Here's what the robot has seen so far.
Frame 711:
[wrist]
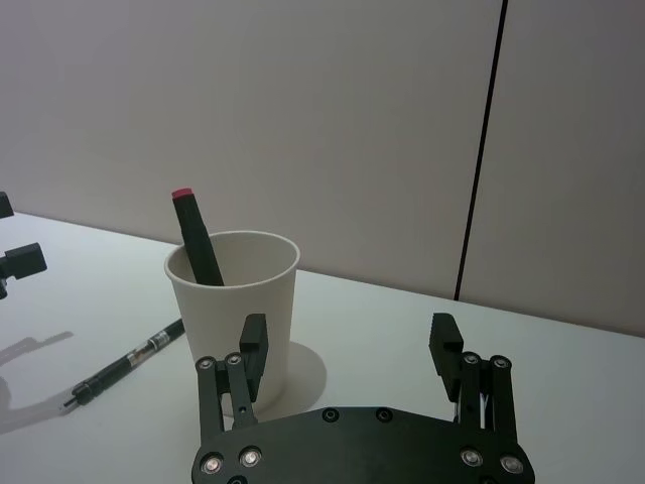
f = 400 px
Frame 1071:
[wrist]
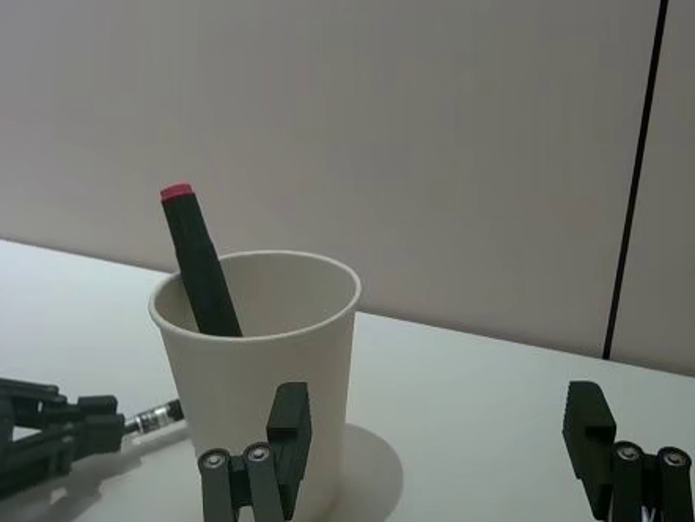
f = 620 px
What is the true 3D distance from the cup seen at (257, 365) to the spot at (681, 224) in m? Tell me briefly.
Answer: My estimate is 0.281m.
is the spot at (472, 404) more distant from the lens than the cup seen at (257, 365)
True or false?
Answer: True.
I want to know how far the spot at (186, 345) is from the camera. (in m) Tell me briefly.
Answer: The camera is 0.233m from the spot at (186, 345).
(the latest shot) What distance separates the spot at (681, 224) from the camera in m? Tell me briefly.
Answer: 0.366m from the camera.
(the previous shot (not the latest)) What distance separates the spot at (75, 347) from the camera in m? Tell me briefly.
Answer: The spot at (75, 347) sits about 0.347m away.
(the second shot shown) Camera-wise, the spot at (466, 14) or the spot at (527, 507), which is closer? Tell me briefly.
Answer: The spot at (527, 507) is nearer.
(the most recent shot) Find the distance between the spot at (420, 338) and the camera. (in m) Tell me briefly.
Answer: Somewhere near 0.450m.
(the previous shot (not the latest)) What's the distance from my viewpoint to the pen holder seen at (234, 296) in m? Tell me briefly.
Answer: Looks like 0.227m.
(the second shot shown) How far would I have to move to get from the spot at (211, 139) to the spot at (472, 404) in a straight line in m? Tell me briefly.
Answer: About 0.287m.
